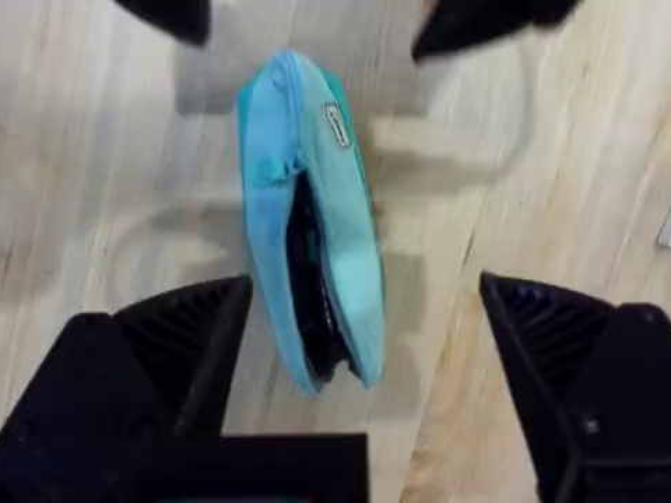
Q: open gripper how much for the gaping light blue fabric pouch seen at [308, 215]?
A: 8.5 centimetres
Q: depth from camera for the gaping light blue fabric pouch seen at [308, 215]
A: 31.9 centimetres
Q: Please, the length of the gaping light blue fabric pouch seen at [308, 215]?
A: 21.5 centimetres
